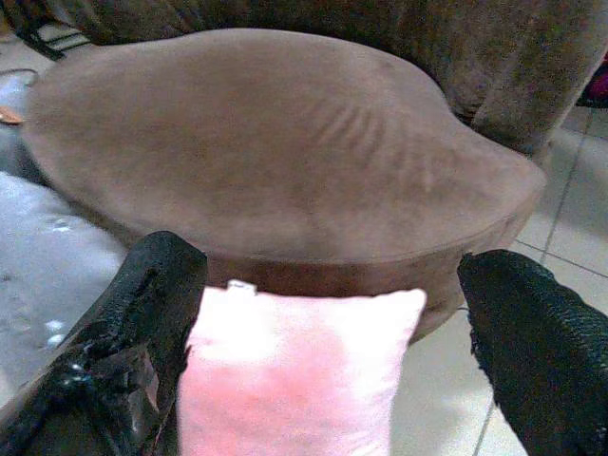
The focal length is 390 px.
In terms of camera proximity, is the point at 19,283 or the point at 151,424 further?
the point at 19,283

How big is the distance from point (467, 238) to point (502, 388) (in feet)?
1.163

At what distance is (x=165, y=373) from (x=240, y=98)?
457 millimetres

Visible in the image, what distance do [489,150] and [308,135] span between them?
22.2 cm

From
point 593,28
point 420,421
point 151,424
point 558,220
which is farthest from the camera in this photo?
point 558,220

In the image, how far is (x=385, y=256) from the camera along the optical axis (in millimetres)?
386

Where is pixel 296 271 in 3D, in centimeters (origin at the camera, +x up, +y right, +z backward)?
(-4.7, -0.7, -39.0)

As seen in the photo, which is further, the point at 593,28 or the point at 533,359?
the point at 593,28

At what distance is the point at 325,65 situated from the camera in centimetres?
57.3

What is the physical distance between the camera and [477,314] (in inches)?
3.70

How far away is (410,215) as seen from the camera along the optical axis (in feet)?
1.284

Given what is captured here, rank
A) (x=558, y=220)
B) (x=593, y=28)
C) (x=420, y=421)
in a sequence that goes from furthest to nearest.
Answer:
1. (x=558, y=220)
2. (x=420, y=421)
3. (x=593, y=28)

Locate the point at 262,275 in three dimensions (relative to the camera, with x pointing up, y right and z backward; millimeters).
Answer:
(-54, -43, -403)

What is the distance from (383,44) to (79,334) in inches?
28.00

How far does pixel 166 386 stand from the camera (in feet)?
0.235

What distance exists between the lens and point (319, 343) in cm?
38.7

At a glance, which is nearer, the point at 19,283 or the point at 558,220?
the point at 19,283

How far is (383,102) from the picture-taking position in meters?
0.503

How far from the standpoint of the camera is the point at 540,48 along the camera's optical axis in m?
0.396

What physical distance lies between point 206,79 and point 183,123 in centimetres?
10.0

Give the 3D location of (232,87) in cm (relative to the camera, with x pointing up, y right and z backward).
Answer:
(17.7, -9.3, -50.2)

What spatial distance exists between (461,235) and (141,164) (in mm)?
354

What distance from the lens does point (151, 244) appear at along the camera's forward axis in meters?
0.087
